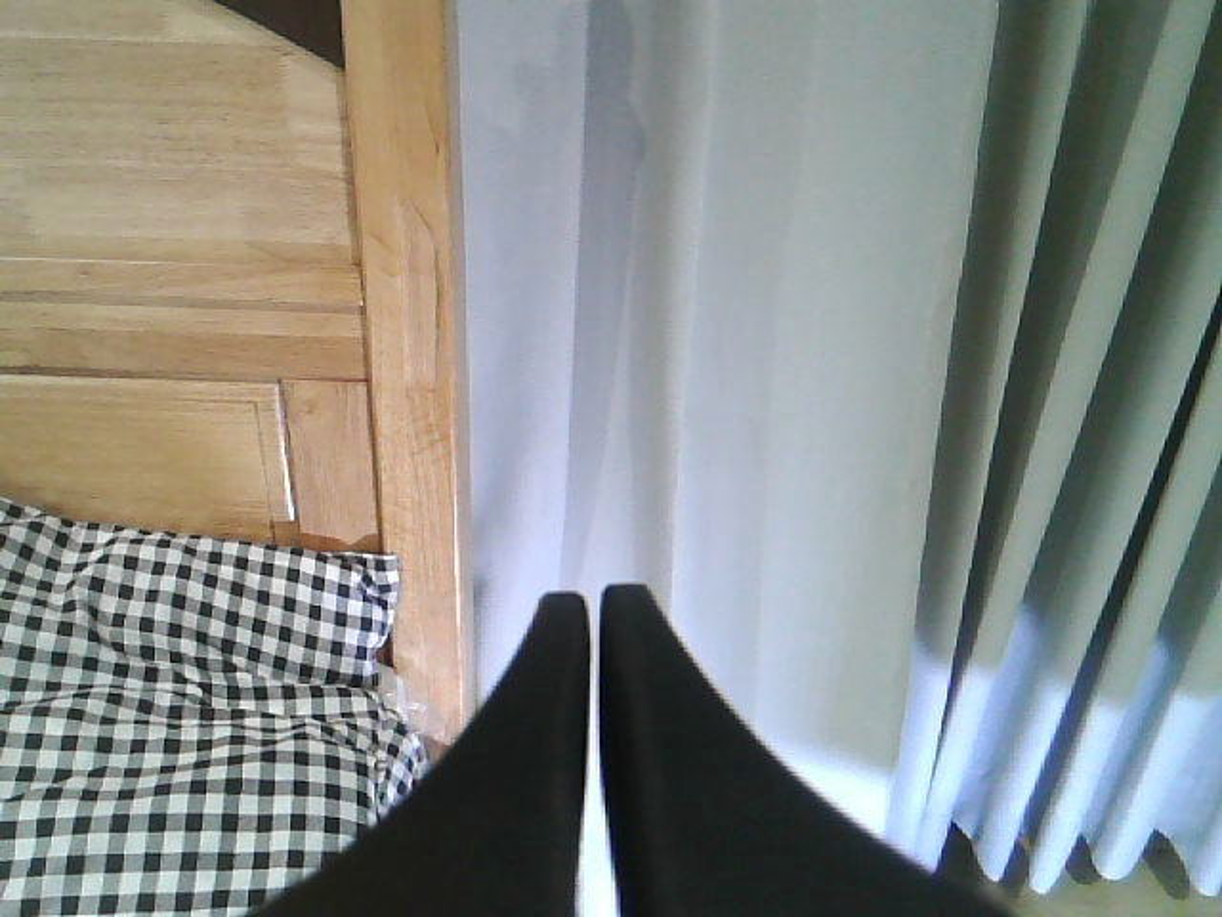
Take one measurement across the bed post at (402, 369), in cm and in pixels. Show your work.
Physical span: about 6.6 cm
Edge pixels: (370, 372), (463, 366)
Apparent span = sqrt((463 - 370)^2 + (372 - 366)^2) = 93 px
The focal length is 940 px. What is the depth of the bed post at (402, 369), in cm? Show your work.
Depth = focal length * physical span / apparent span = 940 * 6.6 / 93 = 66.7 cm
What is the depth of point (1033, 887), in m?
1.143
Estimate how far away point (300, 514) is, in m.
0.743
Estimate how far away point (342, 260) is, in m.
0.655
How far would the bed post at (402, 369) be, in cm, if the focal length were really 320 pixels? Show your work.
Depth = focal length * physical span / apparent span = 320 * 6.6 / 93 = 22.7 cm
